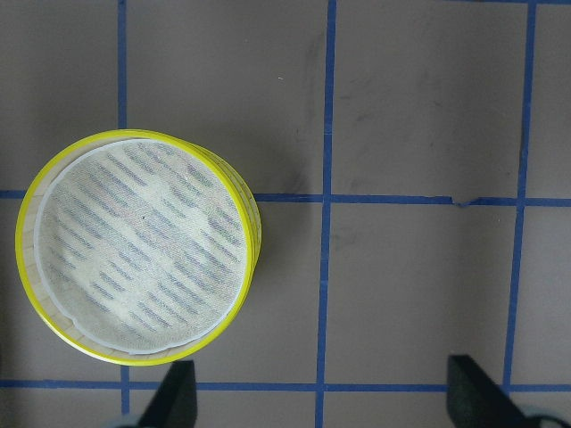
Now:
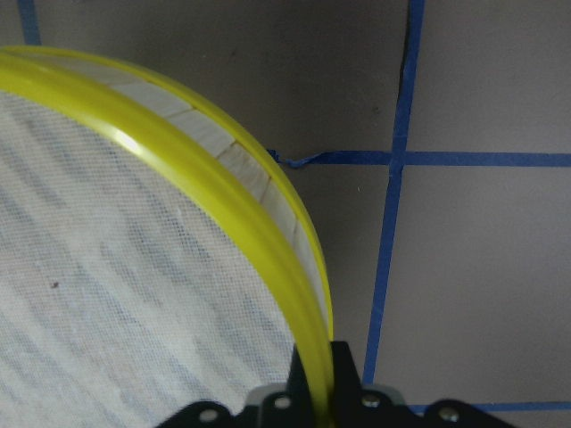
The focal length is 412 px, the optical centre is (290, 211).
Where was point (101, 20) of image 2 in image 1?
[364, 128]
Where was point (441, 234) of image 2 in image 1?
[549, 250]
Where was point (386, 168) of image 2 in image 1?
[514, 207]
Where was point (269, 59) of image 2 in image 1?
[450, 147]
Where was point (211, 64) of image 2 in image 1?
[419, 150]
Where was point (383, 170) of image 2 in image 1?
[512, 209]
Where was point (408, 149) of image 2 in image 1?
[526, 196]
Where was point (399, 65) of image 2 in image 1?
[519, 150]
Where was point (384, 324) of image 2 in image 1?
[517, 315]
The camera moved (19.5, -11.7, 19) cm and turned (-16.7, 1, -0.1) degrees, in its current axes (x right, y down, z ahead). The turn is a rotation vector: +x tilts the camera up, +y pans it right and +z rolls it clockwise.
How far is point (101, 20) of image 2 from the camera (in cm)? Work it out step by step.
In image 1: (364, 128)
Lens distortion: small
Corrected for the turn = (364, 128) rotated by (16.7, -1, 0.1) degrees = (365, -8)
Shift in x = 365 - 101 = 264 px
Pixels from centre = 365 - 290 = 75 px
Depth = (focal length * move right - pixels from centre * move ahead) / shift = (412 * 19.5 - 75 * 19) / 264 = (8034 - 1425) / 264 = 6609 / 264 = 25.0 cm
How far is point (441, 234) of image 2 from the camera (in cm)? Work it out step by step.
In image 1: (549, 250)
Lens distortion: small
Corrected for the turn = (549, 250) rotated by (16.7, -1, 0.1) degrees = (543, 129)
Shift in y = 129 - 234 = -105 px
Pixels from centre = 129 - 211 = -82 px
Depth = (focal length * move down - pixels from centre * move ahead) / shift = (412 * (-11.7) - (-82) * 19) / (-105) = (-4820.4 - (-1558)) / (-105) = -3262.4 / (-105) = 31.1 cm
